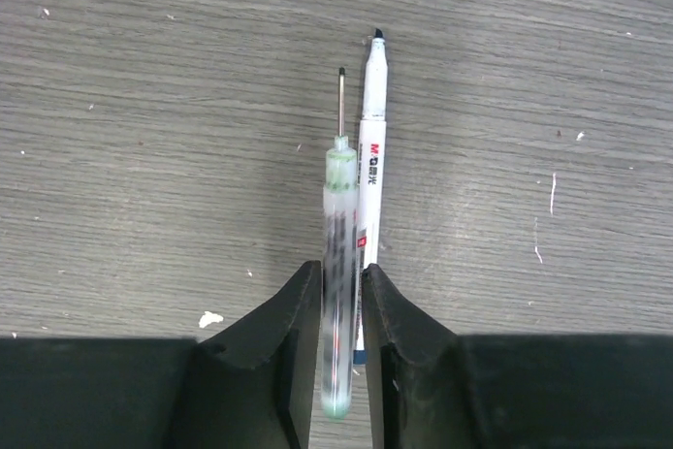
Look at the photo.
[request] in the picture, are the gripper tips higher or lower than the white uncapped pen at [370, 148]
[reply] The gripper tips are lower in the picture.
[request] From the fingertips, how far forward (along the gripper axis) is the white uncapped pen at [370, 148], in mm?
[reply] Approx. 39 millimetres.
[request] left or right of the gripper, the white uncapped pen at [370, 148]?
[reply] Easy: right.
